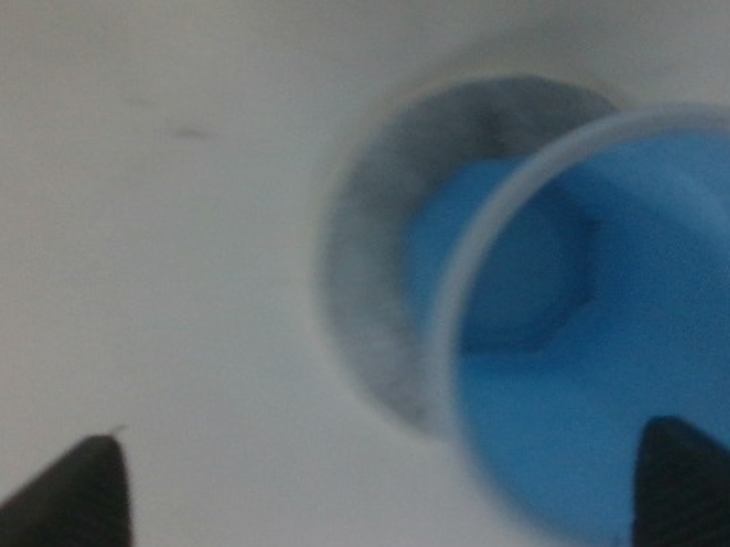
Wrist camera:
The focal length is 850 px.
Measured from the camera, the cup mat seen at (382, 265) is 20 centimeters away.
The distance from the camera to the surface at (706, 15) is 20 centimeters.
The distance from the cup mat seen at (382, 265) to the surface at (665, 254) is 6 centimeters.
